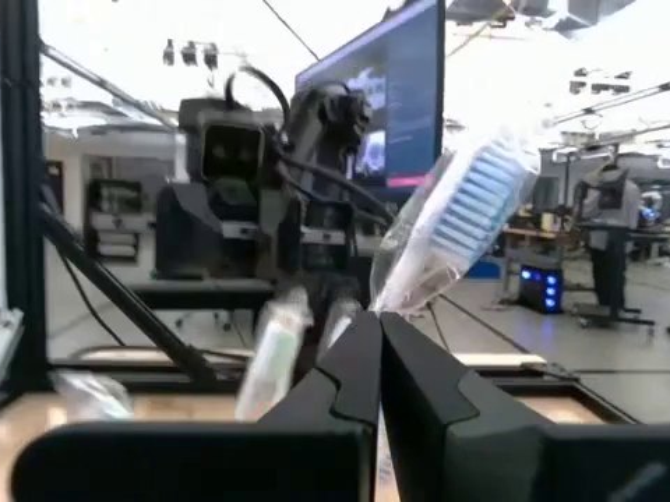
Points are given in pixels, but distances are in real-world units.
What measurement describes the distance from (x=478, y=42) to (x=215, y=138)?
17.045 feet

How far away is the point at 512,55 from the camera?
481.5cm

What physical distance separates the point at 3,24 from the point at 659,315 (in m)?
5.23

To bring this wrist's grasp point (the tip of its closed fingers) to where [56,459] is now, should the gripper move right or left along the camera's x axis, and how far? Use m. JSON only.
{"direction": "left", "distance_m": 0.032}

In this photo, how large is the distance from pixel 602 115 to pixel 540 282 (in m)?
2.03

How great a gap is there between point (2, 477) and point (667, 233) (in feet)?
19.36

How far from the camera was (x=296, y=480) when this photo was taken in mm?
36

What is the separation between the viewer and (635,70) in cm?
482.6

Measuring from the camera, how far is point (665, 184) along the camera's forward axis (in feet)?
15.90

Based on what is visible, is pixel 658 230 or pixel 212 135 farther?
pixel 658 230

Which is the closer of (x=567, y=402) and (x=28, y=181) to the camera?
(x=28, y=181)

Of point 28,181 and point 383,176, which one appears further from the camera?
point 383,176

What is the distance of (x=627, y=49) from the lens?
15.516ft

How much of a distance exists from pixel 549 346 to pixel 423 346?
4.10 meters

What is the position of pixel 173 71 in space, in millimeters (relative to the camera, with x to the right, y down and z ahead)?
(-1697, -1888, 4749)

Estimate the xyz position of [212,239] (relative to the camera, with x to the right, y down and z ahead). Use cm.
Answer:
(-7.8, -0.8, 29.0)

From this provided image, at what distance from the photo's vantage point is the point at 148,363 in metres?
0.64

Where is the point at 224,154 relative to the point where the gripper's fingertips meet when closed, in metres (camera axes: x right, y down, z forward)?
(-0.090, -0.089, 0.217)

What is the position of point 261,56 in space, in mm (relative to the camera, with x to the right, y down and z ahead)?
(-781, -2076, 4819)

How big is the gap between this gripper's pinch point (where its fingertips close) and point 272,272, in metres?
0.21

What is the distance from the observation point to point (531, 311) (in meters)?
4.86

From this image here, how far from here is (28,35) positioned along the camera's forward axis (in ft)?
1.73

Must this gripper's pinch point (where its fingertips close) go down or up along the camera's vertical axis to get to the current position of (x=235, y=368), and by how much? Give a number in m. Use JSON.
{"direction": "down", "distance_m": 0.145}

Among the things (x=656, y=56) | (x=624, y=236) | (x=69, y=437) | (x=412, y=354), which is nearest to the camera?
(x=69, y=437)

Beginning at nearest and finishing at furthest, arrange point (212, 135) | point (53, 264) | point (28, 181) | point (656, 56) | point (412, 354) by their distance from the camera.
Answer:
point (412, 354)
point (212, 135)
point (28, 181)
point (53, 264)
point (656, 56)

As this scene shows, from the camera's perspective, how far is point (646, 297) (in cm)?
476.8

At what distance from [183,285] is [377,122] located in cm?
57.9
